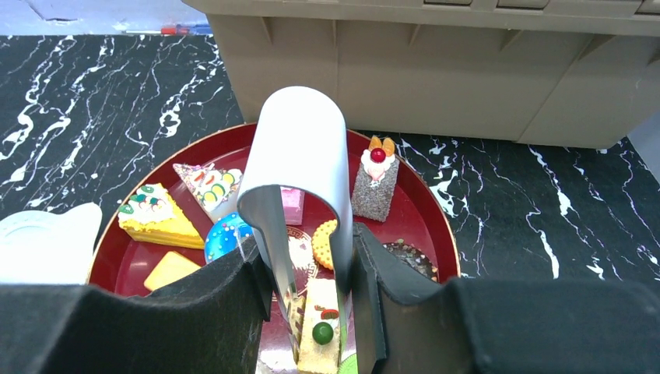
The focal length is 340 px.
Does the right half of the photo contain more or less of the top tier than the left half?
Answer:
More.
Drag the tray @ (127, 257) horizontally toward the nearest side edge of the frame. Which of its sides is at the back, right or left?
Answer:
Right.
Relative to the top tier, which way, right or left in the camera view, is the gripper's sideways misalignment?
Answer:
Left.
